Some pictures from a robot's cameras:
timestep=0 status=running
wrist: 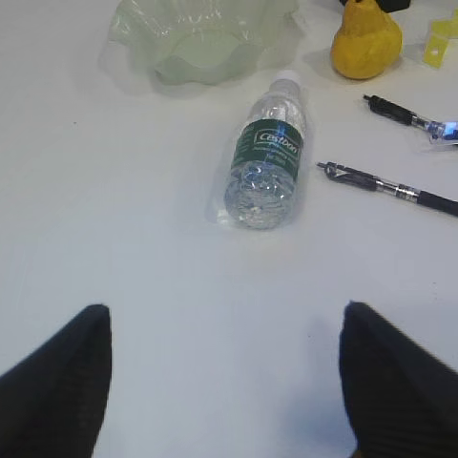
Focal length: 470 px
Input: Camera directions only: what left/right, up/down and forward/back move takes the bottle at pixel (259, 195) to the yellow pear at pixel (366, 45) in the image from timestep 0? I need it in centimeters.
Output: Right: 12.0 cm, up: 15.9 cm, forward: 10.4 cm.
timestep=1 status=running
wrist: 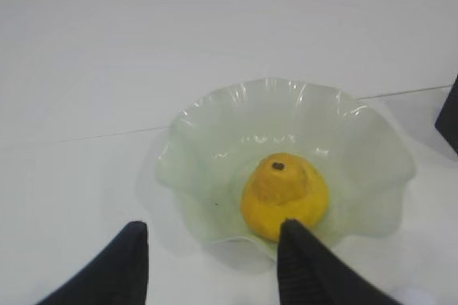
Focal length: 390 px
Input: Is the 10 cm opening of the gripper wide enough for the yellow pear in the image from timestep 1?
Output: Yes.
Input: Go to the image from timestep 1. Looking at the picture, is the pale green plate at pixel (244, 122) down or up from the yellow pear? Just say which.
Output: Up.
